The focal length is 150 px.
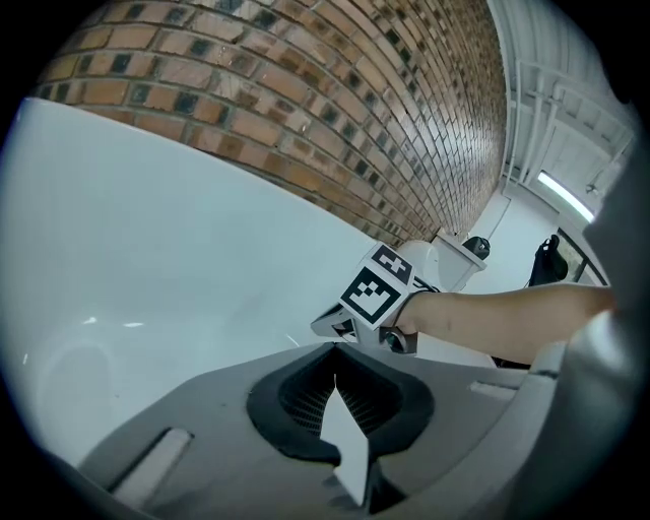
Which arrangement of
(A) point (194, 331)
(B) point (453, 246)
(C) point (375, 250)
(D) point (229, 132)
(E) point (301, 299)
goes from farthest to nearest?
(B) point (453, 246) > (E) point (301, 299) > (A) point (194, 331) > (D) point (229, 132) > (C) point (375, 250)

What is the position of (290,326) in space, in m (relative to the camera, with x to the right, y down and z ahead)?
(-0.116, 0.223, 0.474)

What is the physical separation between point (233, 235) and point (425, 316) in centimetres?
37.7

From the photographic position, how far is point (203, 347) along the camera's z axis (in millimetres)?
294

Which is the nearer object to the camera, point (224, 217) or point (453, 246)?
point (224, 217)

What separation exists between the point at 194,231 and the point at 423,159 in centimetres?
82.8

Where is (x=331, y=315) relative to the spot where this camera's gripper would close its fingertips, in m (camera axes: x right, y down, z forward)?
(0.001, 0.036, 0.123)

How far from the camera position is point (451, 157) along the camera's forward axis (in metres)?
0.605

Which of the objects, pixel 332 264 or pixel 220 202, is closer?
pixel 220 202

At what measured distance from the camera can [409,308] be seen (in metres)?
0.185

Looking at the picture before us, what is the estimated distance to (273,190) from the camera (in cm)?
31.2

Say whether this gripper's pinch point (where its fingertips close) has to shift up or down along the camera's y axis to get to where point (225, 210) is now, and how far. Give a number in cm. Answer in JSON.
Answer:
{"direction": "up", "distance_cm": 15.0}

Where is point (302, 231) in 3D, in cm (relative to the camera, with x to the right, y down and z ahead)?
(-6.3, -7.4, 39.2)

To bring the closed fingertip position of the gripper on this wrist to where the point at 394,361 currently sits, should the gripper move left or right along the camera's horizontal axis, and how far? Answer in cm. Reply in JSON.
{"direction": "right", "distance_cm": 3.1}

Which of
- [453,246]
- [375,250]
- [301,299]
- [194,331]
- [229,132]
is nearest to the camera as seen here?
[375,250]

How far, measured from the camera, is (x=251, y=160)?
0.945 feet

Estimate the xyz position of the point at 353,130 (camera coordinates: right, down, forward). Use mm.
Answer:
(76, -353, 342)

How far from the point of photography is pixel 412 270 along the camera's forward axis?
18.7 cm

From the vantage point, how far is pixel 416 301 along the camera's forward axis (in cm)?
18.3

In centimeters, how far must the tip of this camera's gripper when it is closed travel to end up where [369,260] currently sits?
9.0

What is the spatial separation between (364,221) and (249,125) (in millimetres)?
503

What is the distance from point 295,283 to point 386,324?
0.324 meters

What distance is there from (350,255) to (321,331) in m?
0.263

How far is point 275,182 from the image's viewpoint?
350 millimetres

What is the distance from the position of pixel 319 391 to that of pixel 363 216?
584 mm

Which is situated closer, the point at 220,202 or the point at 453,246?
the point at 220,202

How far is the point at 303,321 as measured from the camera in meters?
0.486
